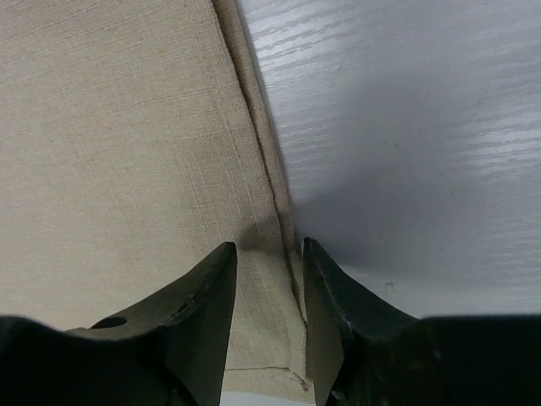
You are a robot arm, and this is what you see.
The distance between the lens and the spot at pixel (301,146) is 13.3 cm.
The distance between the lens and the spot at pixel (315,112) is 12.6 cm.
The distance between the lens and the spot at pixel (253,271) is 16.6 cm.
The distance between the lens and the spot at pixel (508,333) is 3.2 cm.
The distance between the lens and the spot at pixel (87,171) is 17.2 cm.
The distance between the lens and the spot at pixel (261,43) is 12.2 cm.
